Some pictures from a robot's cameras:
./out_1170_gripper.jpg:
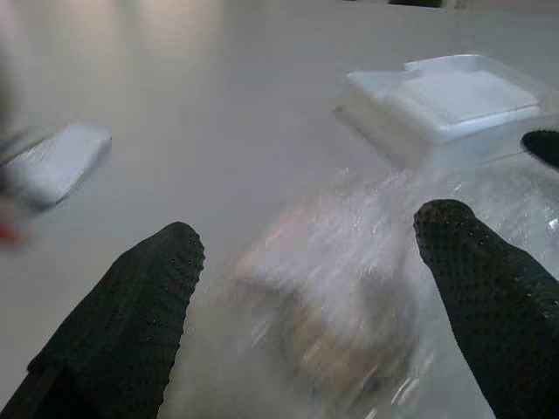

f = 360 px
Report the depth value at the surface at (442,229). About 9.0 cm
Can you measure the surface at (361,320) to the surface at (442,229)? About 4.5 cm
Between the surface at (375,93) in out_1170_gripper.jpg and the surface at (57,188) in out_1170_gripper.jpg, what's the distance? About 22.2 cm
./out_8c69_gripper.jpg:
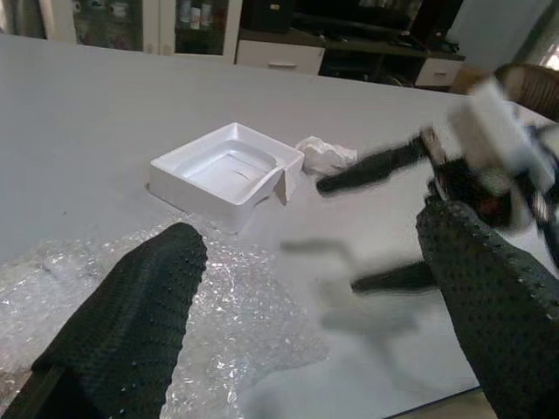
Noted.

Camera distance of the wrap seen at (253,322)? About 23.8 cm
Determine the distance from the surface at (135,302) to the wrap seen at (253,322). About 18.3 cm
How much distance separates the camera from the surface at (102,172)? About 34.4 cm
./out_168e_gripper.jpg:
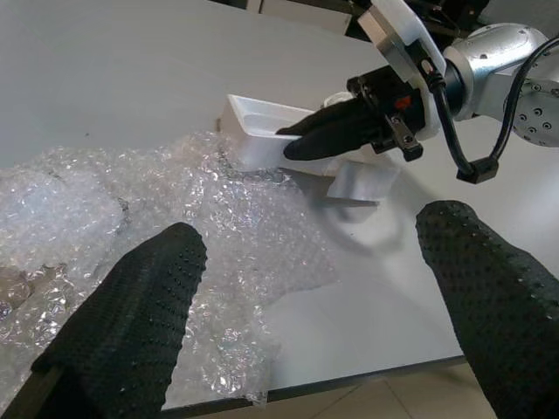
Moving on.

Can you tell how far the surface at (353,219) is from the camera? About 29.0 cm
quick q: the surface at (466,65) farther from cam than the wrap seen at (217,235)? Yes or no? Yes
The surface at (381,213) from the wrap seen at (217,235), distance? About 15.5 cm
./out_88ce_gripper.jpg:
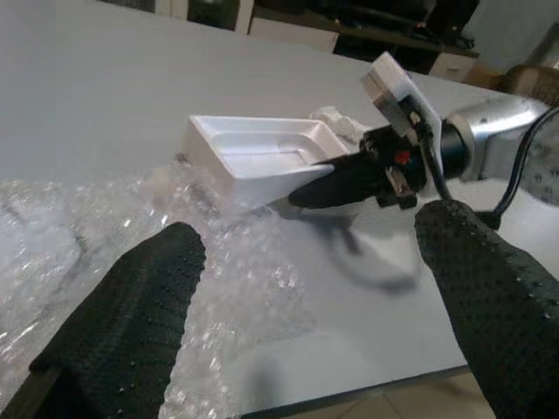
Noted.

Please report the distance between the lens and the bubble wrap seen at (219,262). About 21.6 cm
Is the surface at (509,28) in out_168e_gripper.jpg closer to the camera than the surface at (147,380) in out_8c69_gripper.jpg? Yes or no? No
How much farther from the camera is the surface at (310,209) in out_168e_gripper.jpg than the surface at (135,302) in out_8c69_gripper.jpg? 21.6 cm
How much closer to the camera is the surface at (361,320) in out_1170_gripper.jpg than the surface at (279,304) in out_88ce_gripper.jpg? 10.0 cm
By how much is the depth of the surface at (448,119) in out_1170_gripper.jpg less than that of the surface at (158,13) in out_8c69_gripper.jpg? 98.8 cm
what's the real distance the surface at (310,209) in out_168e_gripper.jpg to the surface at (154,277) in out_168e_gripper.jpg About 21.6 cm
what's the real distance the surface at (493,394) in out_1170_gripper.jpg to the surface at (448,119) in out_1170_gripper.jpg About 20.3 cm
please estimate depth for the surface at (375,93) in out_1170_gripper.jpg About 26.4 cm
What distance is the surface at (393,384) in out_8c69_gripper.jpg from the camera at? About 23.2 cm
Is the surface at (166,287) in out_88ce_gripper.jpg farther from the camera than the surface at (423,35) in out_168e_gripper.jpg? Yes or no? No
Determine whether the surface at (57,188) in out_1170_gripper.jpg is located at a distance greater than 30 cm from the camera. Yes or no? No
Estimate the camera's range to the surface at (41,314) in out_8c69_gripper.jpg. About 18.3 cm
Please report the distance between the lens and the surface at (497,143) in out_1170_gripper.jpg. About 23.9 cm
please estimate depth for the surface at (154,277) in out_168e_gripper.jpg About 7.1 cm
